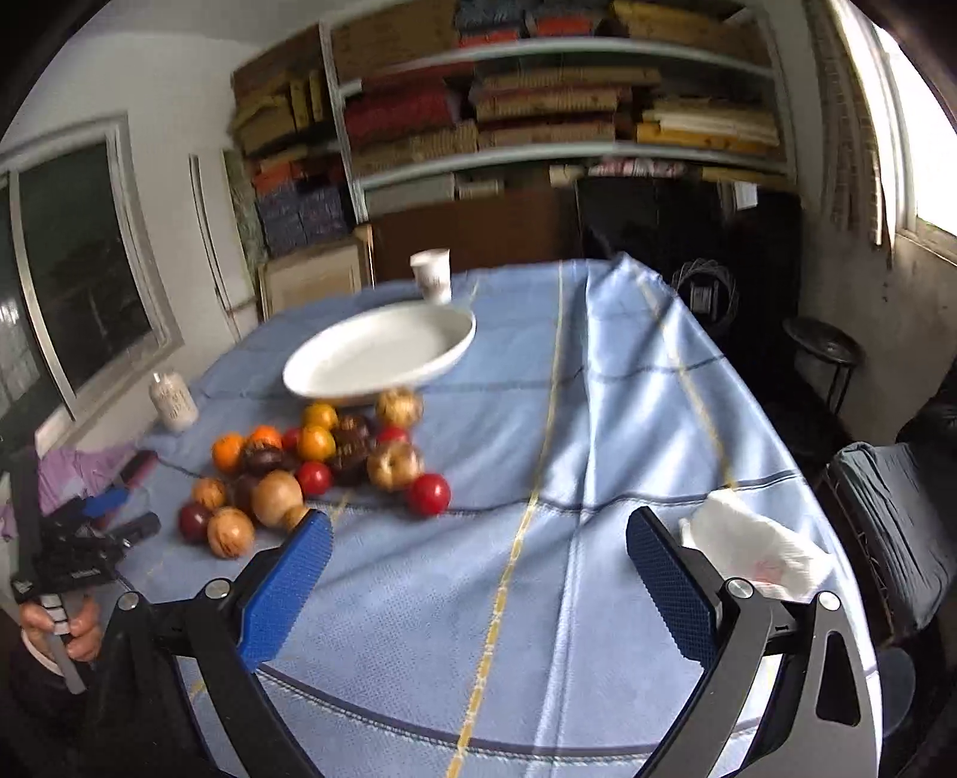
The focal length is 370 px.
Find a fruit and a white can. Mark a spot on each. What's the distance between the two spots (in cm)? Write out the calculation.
Fruit: pixel (430, 495), depth ≈ 24.8 cm
White can: pixel (174, 403), depth ≈ 41.3 cm
Difference in the image plane ≈ 43.3 cm
Depth difference = 41.3 − 24.8 = 16.5 cm
Distance = √(difference in the image plane² + depth difference²) = √(43.3² + 16.5²) = 46.3 cm
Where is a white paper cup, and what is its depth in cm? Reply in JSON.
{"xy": [430, 266], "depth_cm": 61.5}
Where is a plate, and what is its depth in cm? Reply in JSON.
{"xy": [404, 344], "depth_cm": 50.4}
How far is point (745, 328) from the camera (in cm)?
119.6
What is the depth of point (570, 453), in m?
0.272
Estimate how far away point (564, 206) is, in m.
1.229
